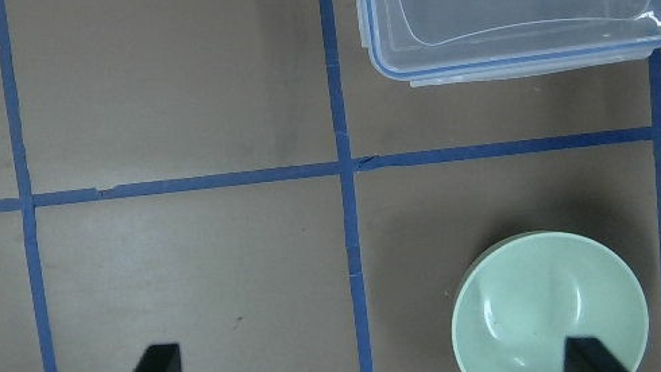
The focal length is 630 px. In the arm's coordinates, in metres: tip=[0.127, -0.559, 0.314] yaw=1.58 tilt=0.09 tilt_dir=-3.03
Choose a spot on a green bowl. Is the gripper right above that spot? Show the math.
Green bowl: at (542, 289)
Where the gripper would land: (344, 194)
Gap right in the picture ≈ 0.150 m
Gap up in the picture ≈ -0.075 m
Picture right, in the arm's axes = (cos(yaw), sin(yaw)) = (cos(1.58), sin(1.58)) = (-0.009, 1.000)
Picture up, in the arm's axes = (-sin(yaw), cos(yaw)) = (-1.000, -0.009)
Move = gap right × picture right + gap up × picture up = 0.150 × (-0.009, 1.000) + (-0.075) × (-1.000, -0.009) = (0.074, 0.151) m
New position = tip + move = (0.127, -0.559) + (0.074, 0.151) = (0.201, -0.408) m
Distance to move = √(0.074² + 0.151²) = 0.168 m
Lined up (within 0.02 m)? 0.168 ≥ 0.02, so no
